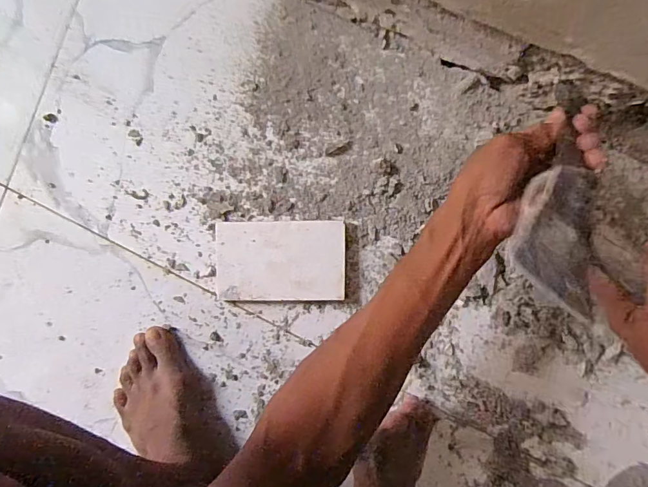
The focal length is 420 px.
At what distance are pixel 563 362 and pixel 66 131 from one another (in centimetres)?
61.1

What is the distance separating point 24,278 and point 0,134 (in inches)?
6.63

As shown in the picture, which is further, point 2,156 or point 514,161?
point 2,156

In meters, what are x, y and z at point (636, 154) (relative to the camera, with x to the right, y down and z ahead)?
(0.316, -0.089, 0.475)

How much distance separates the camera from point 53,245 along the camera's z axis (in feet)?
1.528

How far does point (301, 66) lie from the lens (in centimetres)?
46.0

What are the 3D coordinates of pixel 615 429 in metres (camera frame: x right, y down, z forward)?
(0.316, 0.205, 0.492)

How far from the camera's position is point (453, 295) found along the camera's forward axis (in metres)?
0.350

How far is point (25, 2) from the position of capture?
1.471 feet

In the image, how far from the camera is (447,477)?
1.649ft

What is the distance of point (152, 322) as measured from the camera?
0.478 m

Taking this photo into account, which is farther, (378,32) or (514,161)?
(378,32)

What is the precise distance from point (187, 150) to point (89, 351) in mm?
270

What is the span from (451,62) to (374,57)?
0.254 feet

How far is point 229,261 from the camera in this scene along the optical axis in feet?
1.534

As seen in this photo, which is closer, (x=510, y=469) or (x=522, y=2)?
(x=522, y=2)

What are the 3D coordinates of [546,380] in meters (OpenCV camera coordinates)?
(0.242, 0.152, 0.489)

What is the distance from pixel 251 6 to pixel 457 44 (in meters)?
0.217

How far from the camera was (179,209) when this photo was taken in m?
0.477

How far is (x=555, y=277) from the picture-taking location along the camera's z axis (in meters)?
0.266

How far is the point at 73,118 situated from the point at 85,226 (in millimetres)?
124
